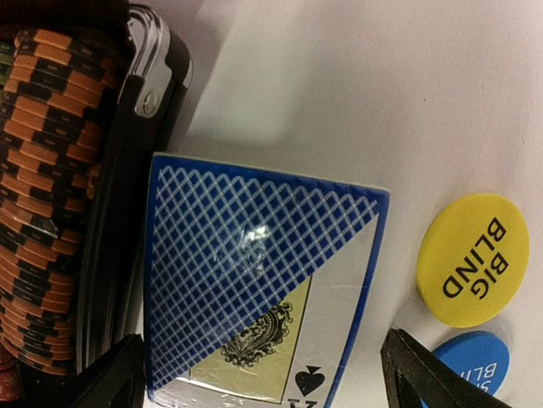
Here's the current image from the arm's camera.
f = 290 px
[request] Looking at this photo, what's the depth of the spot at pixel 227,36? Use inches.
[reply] 3 inches
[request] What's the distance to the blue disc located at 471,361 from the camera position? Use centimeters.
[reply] 9 centimeters
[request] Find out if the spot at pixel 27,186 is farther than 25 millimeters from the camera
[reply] Yes
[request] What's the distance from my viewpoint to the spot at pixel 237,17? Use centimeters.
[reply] 9 centimeters
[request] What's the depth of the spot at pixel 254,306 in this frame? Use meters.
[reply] 0.08 meters
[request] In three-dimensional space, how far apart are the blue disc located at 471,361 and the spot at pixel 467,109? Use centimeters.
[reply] 10 centimeters
